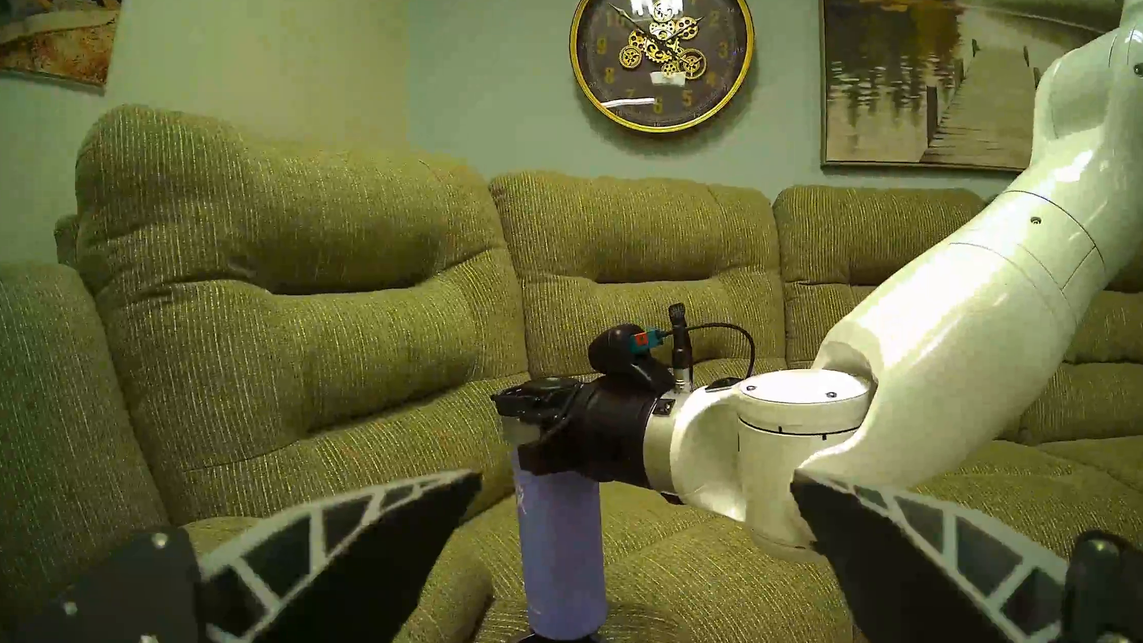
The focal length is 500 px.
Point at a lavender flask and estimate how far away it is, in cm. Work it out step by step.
Location: (563, 554)
Edges: (521, 548), (601, 540)
Apparent size = √((601 − 521)² + (548 − 540)²) = 80 px
True size ≈ 6.9 cm
Depth = focal length × true size / apparent size = 500 × 6.9 / 80 = 43.1 cm
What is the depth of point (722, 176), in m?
1.658
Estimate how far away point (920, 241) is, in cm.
122.6
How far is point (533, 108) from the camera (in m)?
1.690
